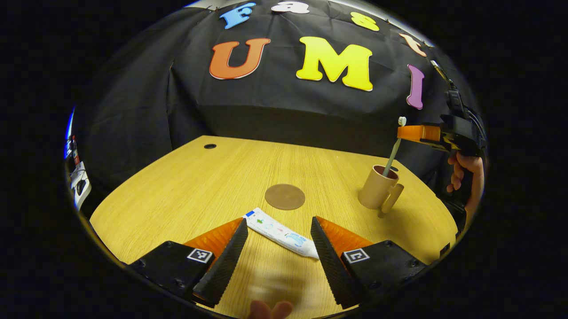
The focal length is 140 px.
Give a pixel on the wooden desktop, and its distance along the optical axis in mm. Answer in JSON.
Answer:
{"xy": [178, 199], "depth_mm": 252}

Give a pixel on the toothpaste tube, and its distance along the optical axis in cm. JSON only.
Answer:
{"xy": [281, 232], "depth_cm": 20.9}

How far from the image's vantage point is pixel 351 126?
0.58 m

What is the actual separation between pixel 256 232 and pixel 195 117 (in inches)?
27.12

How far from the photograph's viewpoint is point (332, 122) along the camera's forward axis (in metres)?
0.58

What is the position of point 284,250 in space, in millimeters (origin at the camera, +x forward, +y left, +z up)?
(187, -4, -153)

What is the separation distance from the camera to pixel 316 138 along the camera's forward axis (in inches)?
24.59

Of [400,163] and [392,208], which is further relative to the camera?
[400,163]

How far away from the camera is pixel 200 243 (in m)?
0.08

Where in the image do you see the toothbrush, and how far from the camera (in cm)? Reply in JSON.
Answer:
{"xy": [393, 153], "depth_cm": 23.8}

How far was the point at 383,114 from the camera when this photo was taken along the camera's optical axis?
0.53 m

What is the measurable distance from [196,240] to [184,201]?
22.2cm

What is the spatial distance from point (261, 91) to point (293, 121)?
207 millimetres

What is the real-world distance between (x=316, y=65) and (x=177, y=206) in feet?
2.40

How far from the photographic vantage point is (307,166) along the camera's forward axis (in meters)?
0.47

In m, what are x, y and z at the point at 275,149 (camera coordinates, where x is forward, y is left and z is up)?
(0.576, 0.028, 0.073)

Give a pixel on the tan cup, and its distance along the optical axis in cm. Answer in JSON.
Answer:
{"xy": [378, 192], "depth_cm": 25.8}

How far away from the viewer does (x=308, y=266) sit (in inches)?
6.31

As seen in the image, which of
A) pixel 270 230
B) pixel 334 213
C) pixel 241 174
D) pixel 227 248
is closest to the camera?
pixel 227 248

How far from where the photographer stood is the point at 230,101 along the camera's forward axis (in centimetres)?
55.4

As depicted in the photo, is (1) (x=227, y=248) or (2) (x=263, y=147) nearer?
(1) (x=227, y=248)

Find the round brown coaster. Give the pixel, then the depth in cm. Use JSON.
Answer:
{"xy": [285, 196], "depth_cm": 31.2}
